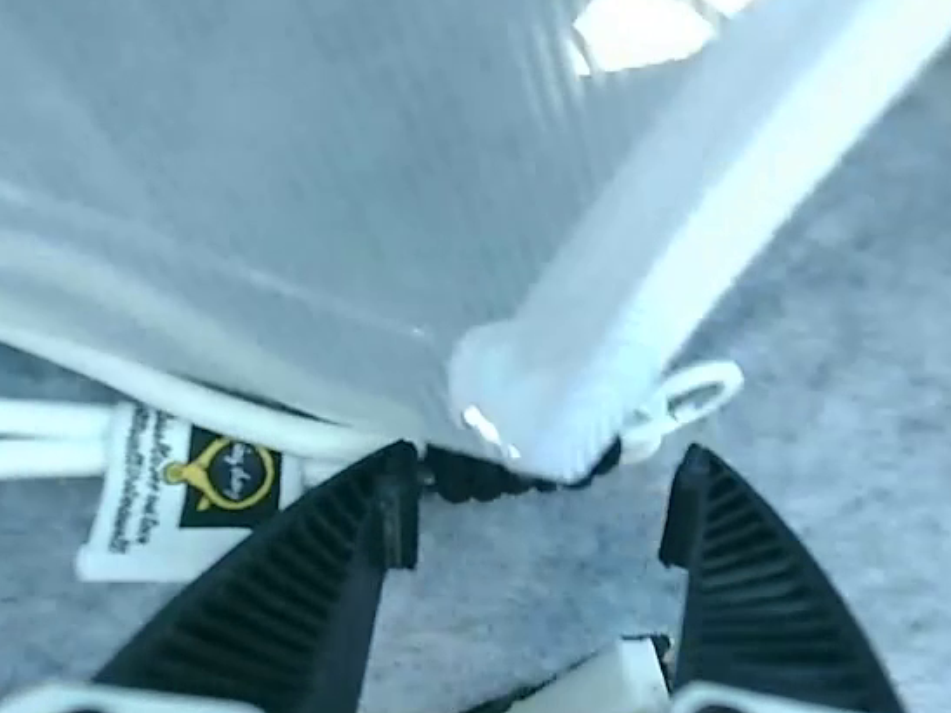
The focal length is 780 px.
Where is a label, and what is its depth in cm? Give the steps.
Position in the image: (186, 491)
Endpoints: (174, 579), (212, 433)
Apparent span = sqrt((212 - 174)^2 + (579 - 433)^2) = 151 px
Actual span ≈ 2.6 cm
Depth = focal length * actual span / apparent span = 780 * 2.6 / 151 = 13.4 cm
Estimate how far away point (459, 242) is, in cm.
11.5
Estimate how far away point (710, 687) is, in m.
0.077
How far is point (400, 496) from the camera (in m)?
0.114
